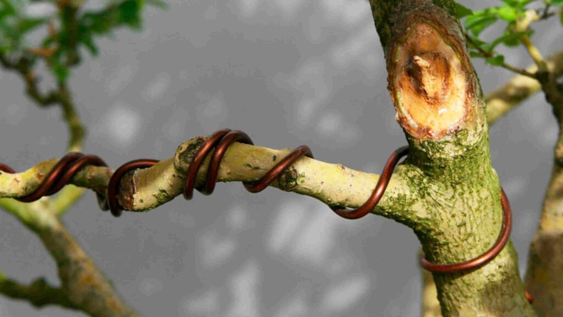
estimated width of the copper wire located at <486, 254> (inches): 0.1
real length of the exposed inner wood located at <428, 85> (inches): 1.1
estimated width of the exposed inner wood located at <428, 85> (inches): 0.7
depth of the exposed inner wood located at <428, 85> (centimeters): 26.9
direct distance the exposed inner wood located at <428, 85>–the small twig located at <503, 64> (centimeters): 7.8
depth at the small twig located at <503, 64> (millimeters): 338
